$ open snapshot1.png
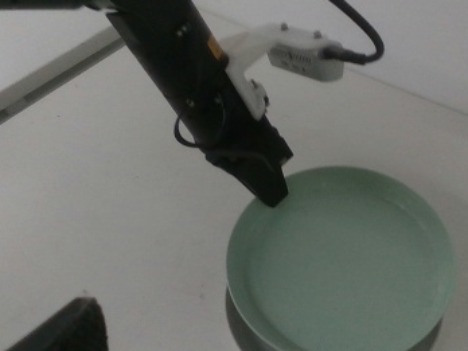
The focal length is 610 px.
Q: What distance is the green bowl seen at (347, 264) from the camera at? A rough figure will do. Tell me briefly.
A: Around 51 cm.
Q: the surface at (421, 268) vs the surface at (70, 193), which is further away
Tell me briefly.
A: The surface at (70, 193) sits farther back.
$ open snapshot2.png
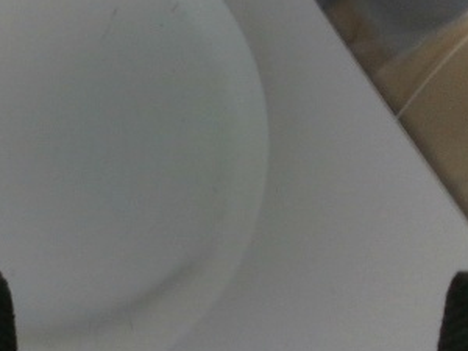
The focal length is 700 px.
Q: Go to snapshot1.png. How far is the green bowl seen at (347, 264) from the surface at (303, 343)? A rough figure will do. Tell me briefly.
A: It comes to 8 cm.
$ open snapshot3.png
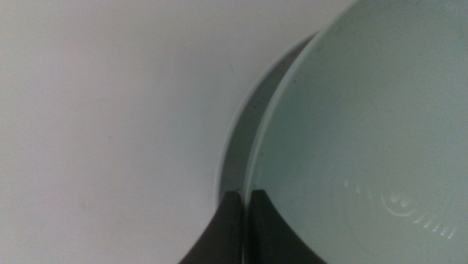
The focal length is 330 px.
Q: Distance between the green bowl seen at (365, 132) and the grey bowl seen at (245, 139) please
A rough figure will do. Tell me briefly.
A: Just about 7 cm.
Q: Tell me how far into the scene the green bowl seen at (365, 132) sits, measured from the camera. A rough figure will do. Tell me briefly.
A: It's 13 cm away.
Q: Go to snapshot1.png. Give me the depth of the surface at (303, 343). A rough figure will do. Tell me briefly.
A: 47 cm, roughly.
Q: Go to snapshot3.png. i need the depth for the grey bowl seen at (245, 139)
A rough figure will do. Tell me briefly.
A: It's 18 cm away.
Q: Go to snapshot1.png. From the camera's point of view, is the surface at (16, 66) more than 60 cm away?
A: Yes.
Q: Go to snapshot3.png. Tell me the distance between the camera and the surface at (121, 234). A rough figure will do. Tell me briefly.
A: 17 cm.
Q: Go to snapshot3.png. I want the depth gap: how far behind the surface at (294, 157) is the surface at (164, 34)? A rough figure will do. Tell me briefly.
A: Something like 4 cm.
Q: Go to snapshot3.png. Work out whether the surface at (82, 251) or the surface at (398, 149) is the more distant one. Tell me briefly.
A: It would be the surface at (82, 251).
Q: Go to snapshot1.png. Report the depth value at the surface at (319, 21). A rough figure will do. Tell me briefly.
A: Close to 76 cm.
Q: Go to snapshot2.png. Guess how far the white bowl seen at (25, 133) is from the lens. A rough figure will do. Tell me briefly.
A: That's 27 cm.
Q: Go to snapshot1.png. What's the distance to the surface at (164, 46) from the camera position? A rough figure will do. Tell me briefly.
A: 38 cm or so.
